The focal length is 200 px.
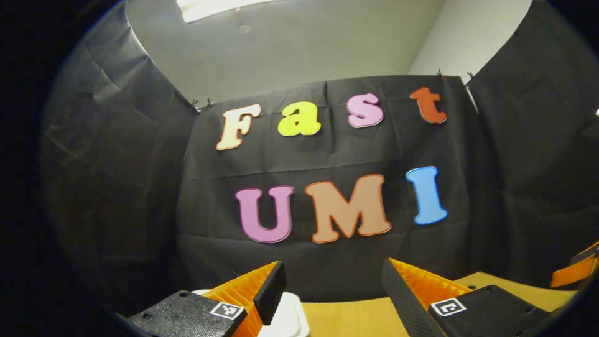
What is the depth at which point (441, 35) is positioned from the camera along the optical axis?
106.1cm

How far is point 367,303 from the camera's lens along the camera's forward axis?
574 millimetres

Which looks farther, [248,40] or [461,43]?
[248,40]

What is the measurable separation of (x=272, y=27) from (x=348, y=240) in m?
2.151

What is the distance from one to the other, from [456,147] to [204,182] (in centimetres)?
132.0

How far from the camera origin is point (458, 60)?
38.88 inches

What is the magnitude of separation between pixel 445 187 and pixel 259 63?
224.1cm

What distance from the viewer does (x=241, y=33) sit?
1544 mm

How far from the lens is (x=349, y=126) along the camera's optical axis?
3.091 feet

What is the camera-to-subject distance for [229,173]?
100.0 centimetres

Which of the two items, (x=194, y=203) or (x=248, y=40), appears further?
(x=248, y=40)

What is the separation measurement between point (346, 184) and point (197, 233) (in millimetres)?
861

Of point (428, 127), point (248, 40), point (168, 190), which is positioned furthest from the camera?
point (248, 40)

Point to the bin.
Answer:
[286, 336]

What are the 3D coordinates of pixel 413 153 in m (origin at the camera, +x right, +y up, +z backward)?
(0.519, 0.076, -0.787)

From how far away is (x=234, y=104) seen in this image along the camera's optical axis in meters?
1.194

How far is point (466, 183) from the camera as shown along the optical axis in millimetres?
632

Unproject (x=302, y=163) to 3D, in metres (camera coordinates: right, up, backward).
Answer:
(0.014, 0.025, -0.923)
